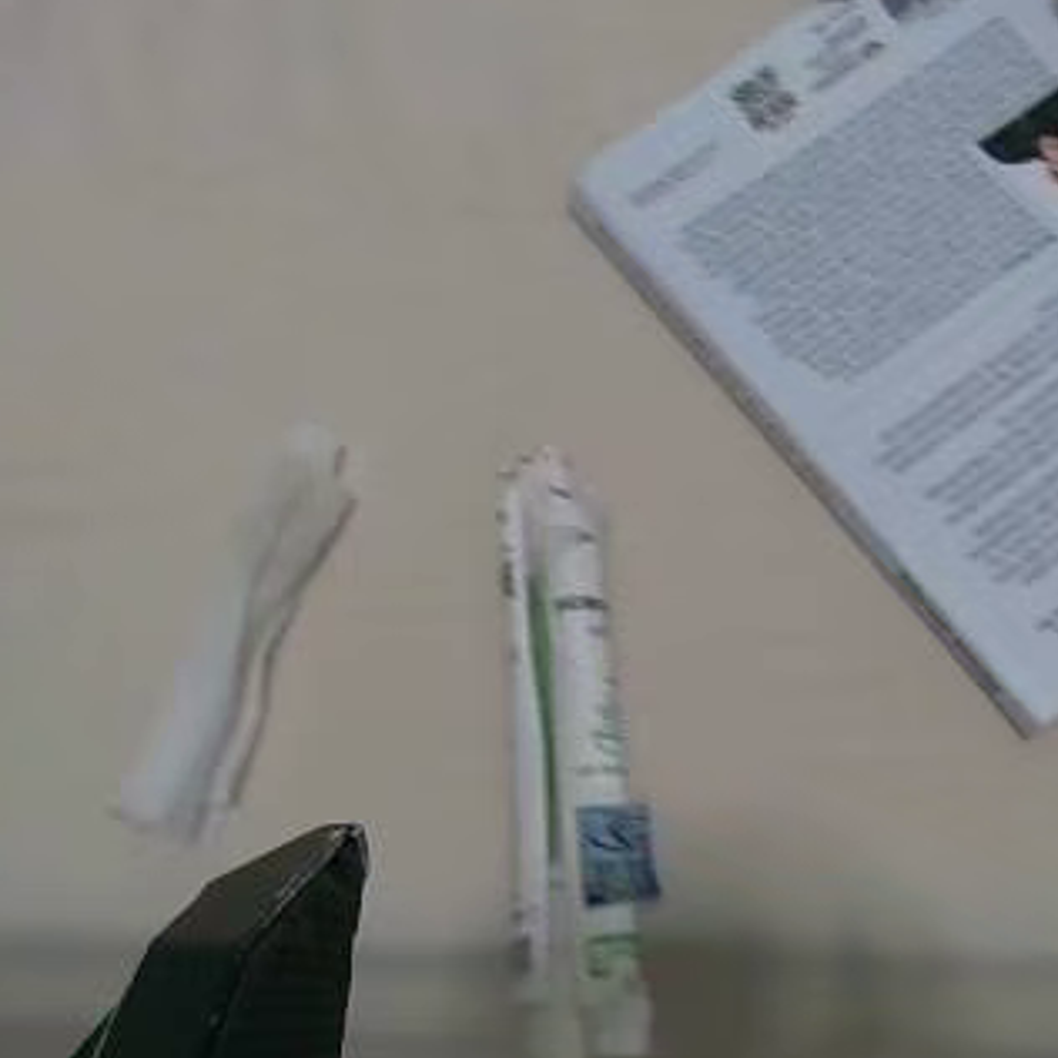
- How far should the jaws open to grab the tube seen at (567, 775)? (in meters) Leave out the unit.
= 0.028
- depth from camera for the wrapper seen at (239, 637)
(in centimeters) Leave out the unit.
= 35.6
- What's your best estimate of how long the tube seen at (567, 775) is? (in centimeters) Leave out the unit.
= 15.2
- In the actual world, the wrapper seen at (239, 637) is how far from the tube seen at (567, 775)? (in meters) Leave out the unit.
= 0.097
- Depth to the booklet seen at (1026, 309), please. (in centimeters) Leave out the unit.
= 36.4
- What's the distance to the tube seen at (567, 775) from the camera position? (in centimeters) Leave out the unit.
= 33.4
